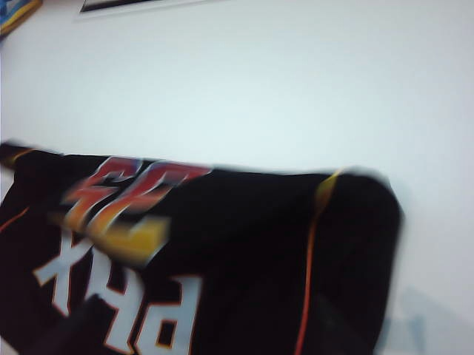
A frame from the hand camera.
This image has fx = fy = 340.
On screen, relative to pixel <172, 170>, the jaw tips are lower.
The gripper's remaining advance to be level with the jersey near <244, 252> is 123 mm.
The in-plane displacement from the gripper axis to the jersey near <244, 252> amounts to 9 mm to the right and 99 mm down.
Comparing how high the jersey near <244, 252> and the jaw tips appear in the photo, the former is higher.
